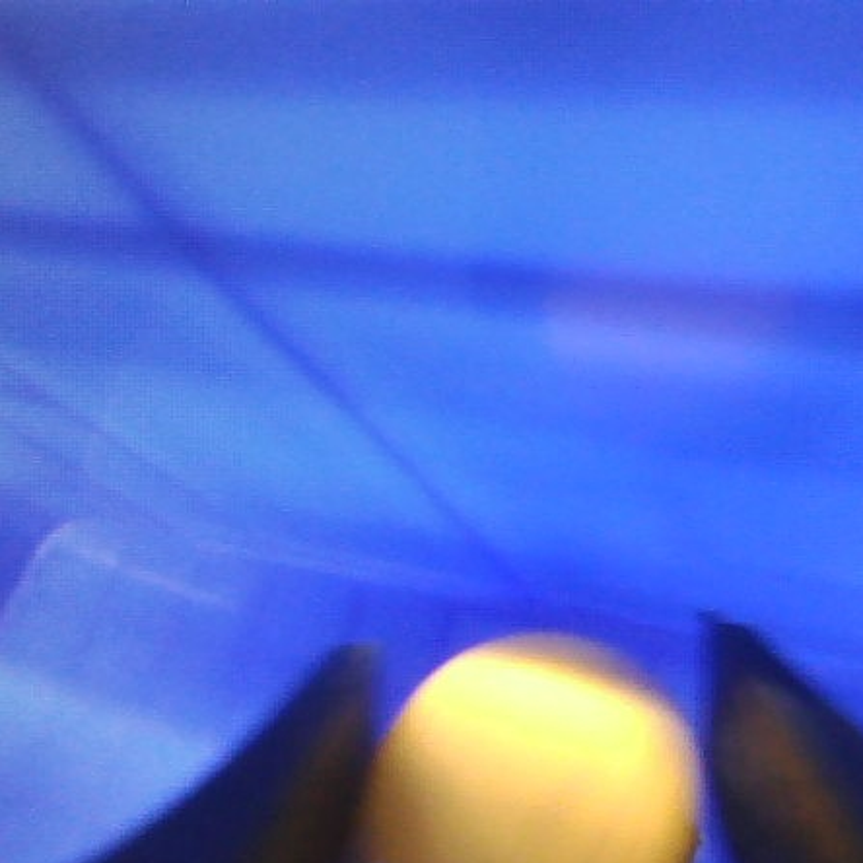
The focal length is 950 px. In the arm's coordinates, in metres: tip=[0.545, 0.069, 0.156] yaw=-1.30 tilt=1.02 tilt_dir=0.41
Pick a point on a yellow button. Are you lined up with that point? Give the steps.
Yellow button: at (539, 788)
Going straight down, the gripper lands at: (540, 704)
Gap right in the picture ≈ 0.003 m
Gap up in the picture ≈ -0.015 m
Picture right, in the arm's axes = (cos(yaw), sin(yaw)) = (cos(-1.30), sin(-1.30)) = (0.267, -0.964)
Picture up, in the arm's axes = (-sin(yaw), cos(yaw)) = (0.964, 0.267)
Move = gap right × picture right + gap up × picture up = 0.003 × (0.267, -0.964) + (-0.015) × (0.964, 0.267) = (-0.014, -0.007) m
Target = tip + move = (0.545, 0.069) + (-0.014, -0.007) = (0.531, 0.062) m
Length of the move = √((-0.014)² + (-0.007)²) = 0.016 m
Lined up (within 0.02 m)? 0.016 < 0.02, so yes
